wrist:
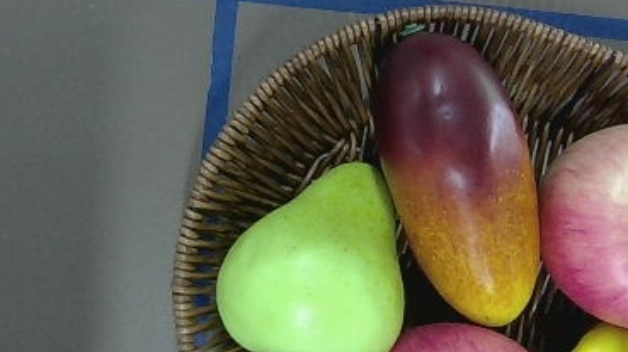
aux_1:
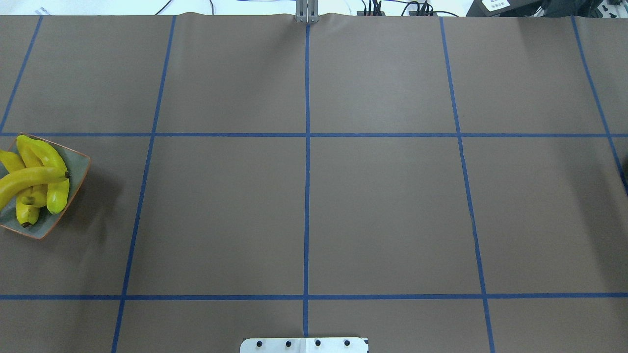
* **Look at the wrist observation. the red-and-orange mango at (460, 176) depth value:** 299 mm
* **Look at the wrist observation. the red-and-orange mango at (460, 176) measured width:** 56 mm
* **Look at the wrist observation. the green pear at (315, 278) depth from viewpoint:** 298 mm
